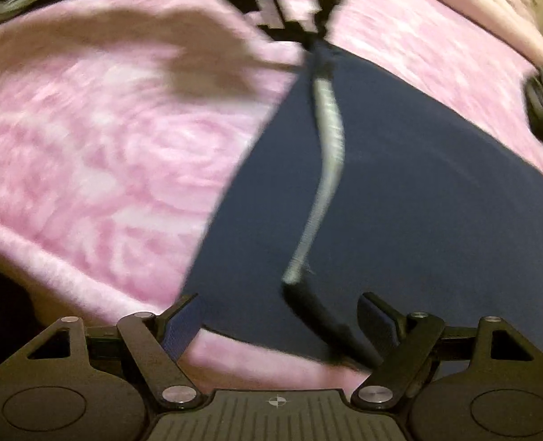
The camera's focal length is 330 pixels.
Quick one: depth of pixel (338,189)?

Approx. 23.4 cm.

Does pixel (222,88) appear closer to the camera than pixel (100,334) in this picture?

No.

Which has the larger distance to the camera, pixel (98,175) or pixel (200,74)?

Pixel (200,74).

